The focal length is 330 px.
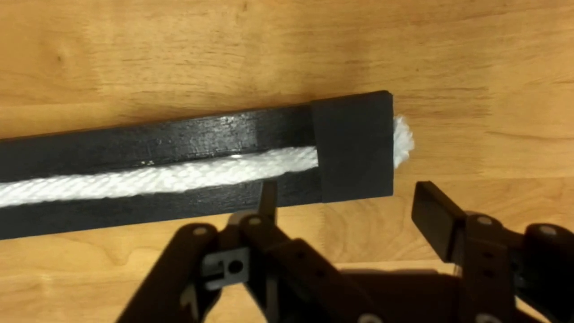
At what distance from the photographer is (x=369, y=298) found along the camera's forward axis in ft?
0.246

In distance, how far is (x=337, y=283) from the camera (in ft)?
0.266

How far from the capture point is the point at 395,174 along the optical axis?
0.276 metres

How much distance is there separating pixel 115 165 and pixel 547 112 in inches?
12.70

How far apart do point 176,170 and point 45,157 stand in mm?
84

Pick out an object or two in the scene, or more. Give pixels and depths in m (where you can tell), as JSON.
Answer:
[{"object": "flat black cover", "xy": [354, 148], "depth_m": 0.212}, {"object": "white rope", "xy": [162, 179]}]

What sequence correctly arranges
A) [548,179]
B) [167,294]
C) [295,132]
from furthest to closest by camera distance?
[548,179]
[295,132]
[167,294]

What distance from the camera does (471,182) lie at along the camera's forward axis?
10.98 inches

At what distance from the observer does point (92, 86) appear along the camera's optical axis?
25.0cm

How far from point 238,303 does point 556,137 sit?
31.2 centimetres

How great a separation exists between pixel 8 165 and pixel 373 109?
0.235m

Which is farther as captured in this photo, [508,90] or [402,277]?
[508,90]

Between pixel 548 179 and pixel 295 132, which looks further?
pixel 548 179

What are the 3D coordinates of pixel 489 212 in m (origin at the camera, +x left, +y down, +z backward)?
(-0.176, 0.043, -0.288)

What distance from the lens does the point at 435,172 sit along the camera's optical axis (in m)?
0.276

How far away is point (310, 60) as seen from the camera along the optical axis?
245mm

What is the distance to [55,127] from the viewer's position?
259mm

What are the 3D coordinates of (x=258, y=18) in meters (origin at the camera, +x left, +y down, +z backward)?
(0.022, -0.104, -0.236)
